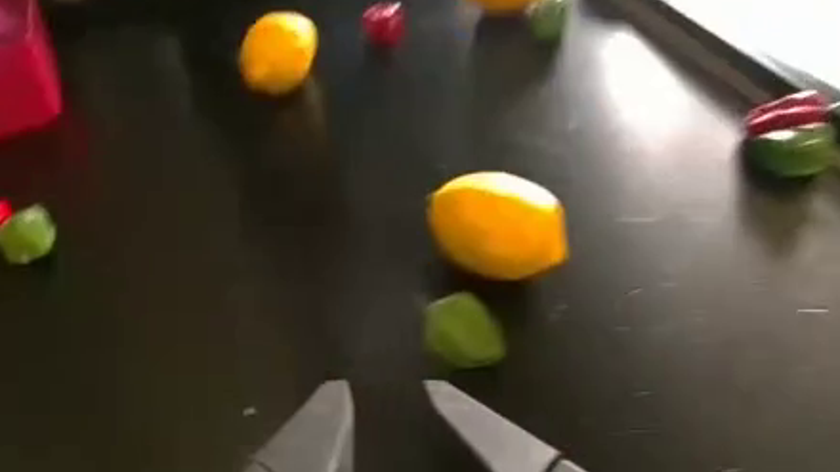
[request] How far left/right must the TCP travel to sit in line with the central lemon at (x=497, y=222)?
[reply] From here, 66 mm right.
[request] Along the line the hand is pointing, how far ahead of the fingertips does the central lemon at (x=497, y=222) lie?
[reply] 196 mm or so.
